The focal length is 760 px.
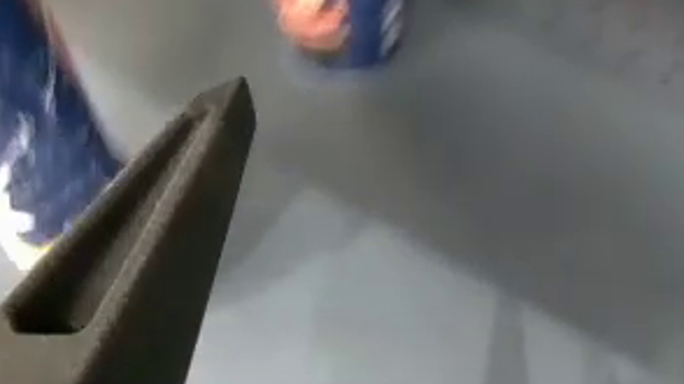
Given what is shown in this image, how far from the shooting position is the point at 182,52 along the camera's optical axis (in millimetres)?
490

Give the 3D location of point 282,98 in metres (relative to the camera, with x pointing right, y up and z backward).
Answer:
(-0.033, 0.055, -0.456)

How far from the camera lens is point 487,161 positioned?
0.411 metres

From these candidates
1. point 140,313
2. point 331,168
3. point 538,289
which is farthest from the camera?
point 331,168

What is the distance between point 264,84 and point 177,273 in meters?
0.371

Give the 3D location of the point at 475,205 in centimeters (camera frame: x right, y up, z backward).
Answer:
(7.1, -0.7, -39.7)

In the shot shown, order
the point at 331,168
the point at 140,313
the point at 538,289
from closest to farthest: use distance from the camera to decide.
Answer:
the point at 140,313 < the point at 538,289 < the point at 331,168

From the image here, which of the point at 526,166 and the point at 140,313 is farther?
the point at 526,166

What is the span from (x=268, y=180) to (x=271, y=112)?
0.048m

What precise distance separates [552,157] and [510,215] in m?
0.045

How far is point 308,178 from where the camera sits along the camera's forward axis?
420 mm

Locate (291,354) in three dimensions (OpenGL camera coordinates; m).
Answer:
(-0.021, -0.074, -0.369)

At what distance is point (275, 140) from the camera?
43.8cm

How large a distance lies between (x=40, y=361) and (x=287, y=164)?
347 millimetres

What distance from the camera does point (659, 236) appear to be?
37.6 cm

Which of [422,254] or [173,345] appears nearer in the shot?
[173,345]

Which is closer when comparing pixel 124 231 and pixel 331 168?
pixel 124 231

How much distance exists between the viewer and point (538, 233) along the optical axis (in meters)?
0.384

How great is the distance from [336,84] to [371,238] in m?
0.107

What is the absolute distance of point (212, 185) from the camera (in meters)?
0.114

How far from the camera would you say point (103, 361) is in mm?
84

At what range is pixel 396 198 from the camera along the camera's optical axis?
0.405 meters

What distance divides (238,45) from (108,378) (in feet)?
1.376
